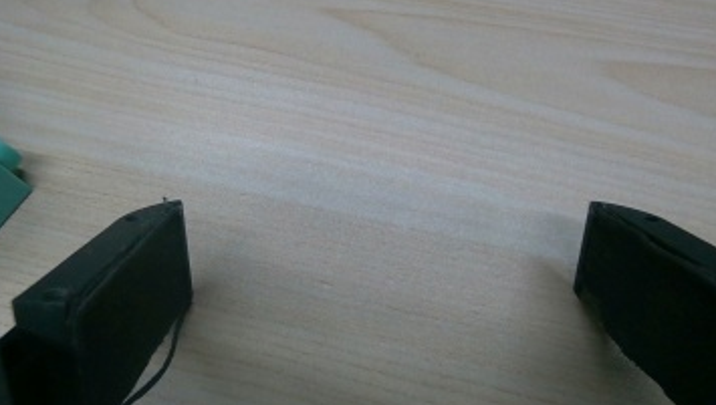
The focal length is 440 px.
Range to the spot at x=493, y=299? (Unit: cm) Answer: Approximately 10.0 centimetres.
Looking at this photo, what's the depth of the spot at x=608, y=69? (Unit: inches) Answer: Its depth is about 5.2 inches.
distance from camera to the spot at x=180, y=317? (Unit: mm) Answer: Roughly 96 millimetres.
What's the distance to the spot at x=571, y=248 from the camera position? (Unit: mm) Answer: 106 millimetres or so.
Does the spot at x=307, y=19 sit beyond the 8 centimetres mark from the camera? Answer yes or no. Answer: yes
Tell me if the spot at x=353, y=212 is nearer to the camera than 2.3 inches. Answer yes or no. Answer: no
